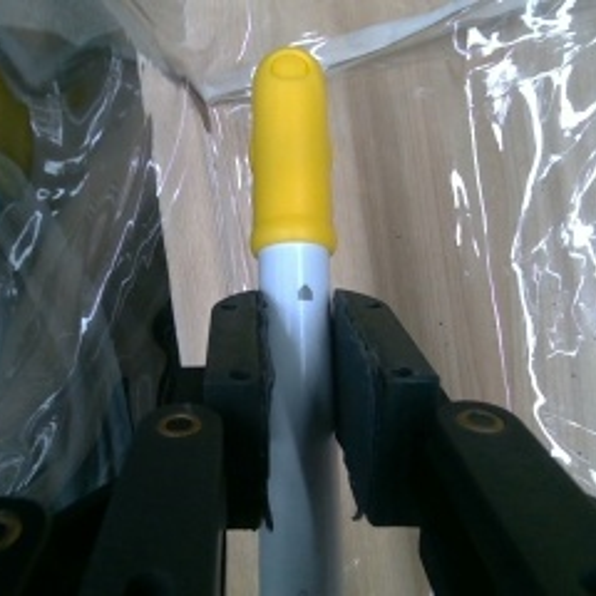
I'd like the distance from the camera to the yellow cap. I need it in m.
0.107 metres

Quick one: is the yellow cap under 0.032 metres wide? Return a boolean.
true

